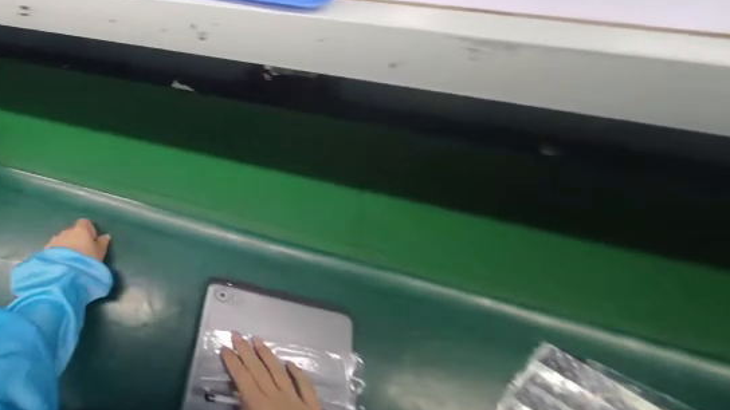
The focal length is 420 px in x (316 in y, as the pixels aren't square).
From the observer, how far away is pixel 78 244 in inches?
18.79

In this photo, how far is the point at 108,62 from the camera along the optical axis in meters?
0.66

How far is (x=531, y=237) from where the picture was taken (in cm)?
82.6

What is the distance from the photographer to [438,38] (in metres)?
0.24

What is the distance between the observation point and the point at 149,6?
0.20m

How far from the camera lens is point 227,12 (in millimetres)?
212

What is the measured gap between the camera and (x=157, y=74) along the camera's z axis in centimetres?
68.8

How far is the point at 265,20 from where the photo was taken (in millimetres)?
218

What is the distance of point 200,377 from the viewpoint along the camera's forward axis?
1.665 ft

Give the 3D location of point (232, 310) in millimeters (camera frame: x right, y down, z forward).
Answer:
(-141, 172, 555)
